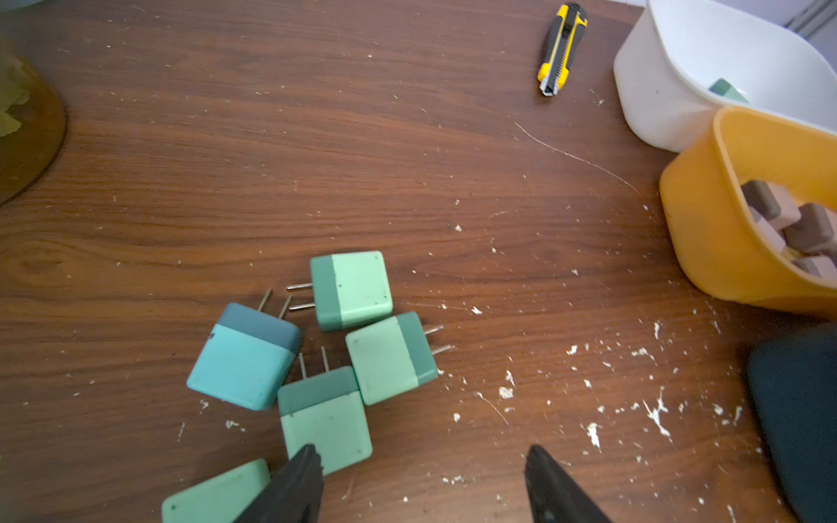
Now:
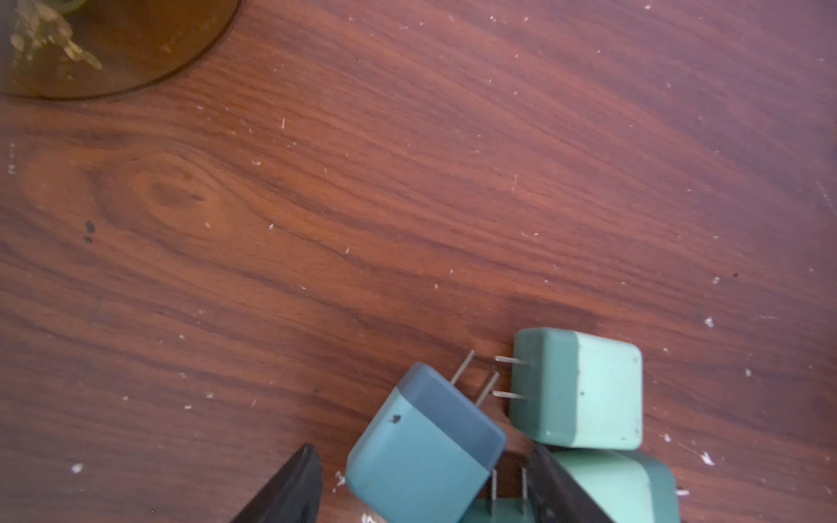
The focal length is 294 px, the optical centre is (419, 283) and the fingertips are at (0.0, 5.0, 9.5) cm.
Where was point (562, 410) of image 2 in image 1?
[328, 299]
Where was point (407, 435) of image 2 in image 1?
[221, 343]
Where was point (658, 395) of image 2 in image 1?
[431, 282]
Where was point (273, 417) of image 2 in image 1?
[144, 381]
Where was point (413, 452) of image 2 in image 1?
[228, 351]
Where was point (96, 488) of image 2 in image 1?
[13, 467]
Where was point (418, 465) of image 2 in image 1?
[233, 358]
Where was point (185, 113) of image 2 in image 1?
[37, 213]
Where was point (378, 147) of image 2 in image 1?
[189, 193]
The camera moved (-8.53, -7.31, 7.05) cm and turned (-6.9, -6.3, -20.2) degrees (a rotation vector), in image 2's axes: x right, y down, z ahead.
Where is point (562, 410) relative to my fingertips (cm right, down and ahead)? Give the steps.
Same point in image 1: (328, 299)
Lens distortion: small
Corrected for the turn = (328, 299) rotated by (6.9, 6.3, 20.2) degrees = (367, 238)
Parallax in x = 367 − 562 = -195 px
Pixels from centre = 367 − 419 = -52 px
Depth = (focal length × move right − pixels from centre × move ahead) ÷ parallax = (294 × (-8.53) − (-52) × 7.05) ÷ (-195) = (-2507.82 − (-366.6)) ÷ (-195) = -2141.22 ÷ (-195) = 11.0 cm
Right of the camera ≈ 5.3 cm
Down from the camera ≈ 4.4 cm
Offset = (right, down, depth) − fingertips = (5.3, 4.4, 11.0) − (0.0, 5.0, 9.5) = (5.3, -0.6, 1.5) cm
Between the fingers? no
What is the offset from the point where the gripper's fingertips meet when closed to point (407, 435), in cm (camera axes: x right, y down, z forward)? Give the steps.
Same point in image 1: (221, 343)
Lens distortion: small
Corrected for the turn = (221, 343) rotated by (6.9, 6.3, 20.2) degrees = (263, 244)
Parallax in y = 244 − 435 = -191 px
Pixels from centre = 244 − 283 = -39 px
Depth = (focal length × move down − pixels from centre × move ahead) ÷ parallax = (294 × (-7.31) − (-39) × 7.05) ÷ (-191) = (-2149.14 − (-274.95)) ÷ (-191) = -1874.19 ÷ (-191) = 9.8 cm
Right of the camera ≈ -0.4 cm
Down from the camera ≈ 4.7 cm
Offset = (right, down, depth) − fingertips = (-0.4, 4.7, 9.8) − (0.0, 5.0, 9.5) = (-0.4, -0.3, 0.3) cm
Between the fingers? yes
